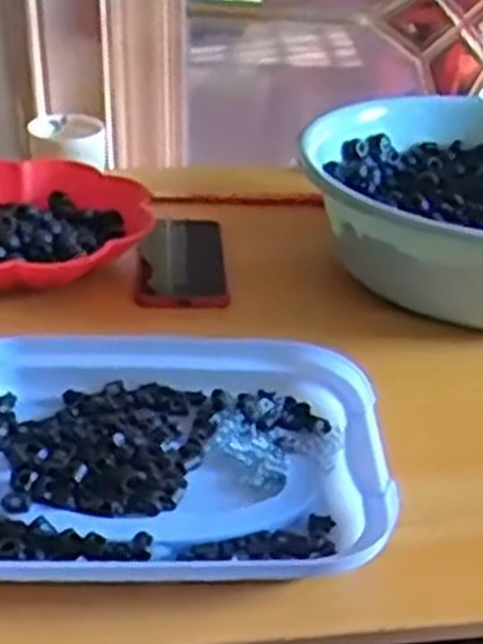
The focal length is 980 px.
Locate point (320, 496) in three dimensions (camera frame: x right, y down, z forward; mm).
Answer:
(44, 97, 537)

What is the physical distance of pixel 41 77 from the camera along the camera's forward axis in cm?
102.9

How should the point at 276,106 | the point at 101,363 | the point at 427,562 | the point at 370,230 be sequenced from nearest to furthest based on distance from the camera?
1. the point at 427,562
2. the point at 101,363
3. the point at 370,230
4. the point at 276,106

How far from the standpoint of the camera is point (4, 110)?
3.453ft

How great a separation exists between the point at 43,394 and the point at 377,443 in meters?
0.214

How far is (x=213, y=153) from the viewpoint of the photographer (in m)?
2.264

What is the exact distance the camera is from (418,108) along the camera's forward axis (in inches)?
34.28

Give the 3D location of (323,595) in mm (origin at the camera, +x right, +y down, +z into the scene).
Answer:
(41, 138, 480)

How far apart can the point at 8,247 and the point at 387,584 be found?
375mm

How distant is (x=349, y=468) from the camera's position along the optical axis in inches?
21.46

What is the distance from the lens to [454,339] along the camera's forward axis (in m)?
0.702

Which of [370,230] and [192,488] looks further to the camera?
[370,230]

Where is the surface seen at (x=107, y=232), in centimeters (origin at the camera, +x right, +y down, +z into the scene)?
(-10.4, -6.9, 77.7)

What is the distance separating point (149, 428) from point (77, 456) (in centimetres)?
5.3

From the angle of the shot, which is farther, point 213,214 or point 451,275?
point 213,214

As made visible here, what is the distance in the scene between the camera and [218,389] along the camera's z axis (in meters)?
0.618

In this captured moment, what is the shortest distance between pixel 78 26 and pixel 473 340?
548 millimetres

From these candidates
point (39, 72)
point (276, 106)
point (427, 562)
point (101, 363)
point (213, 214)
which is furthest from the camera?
point (276, 106)

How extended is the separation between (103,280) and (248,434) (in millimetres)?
216

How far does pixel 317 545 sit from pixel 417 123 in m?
0.496

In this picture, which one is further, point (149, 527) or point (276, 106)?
point (276, 106)

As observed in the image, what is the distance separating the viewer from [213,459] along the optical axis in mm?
560

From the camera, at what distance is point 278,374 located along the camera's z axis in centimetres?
61.5
